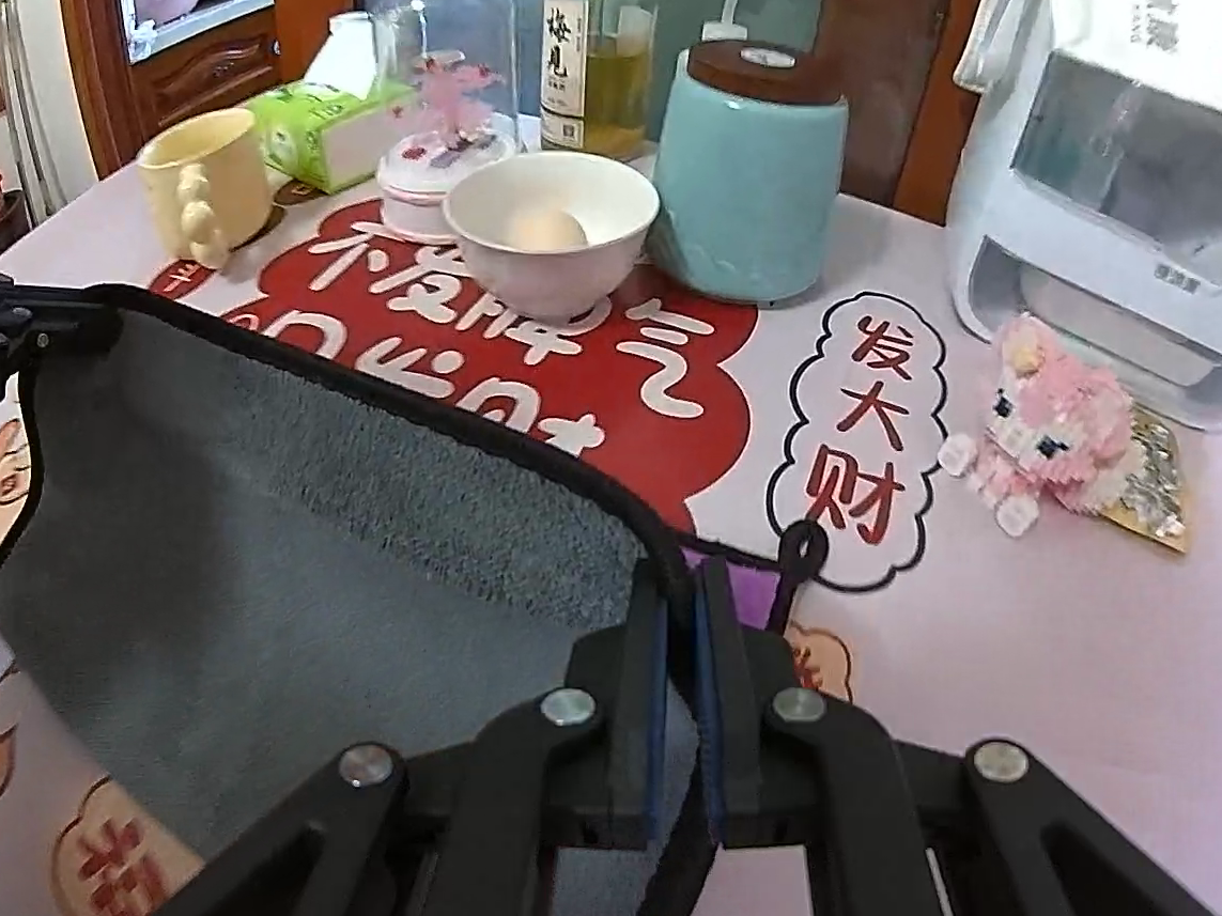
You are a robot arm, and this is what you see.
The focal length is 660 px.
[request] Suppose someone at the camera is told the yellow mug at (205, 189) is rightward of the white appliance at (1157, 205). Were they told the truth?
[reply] no
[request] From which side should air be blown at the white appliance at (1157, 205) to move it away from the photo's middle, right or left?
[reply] left
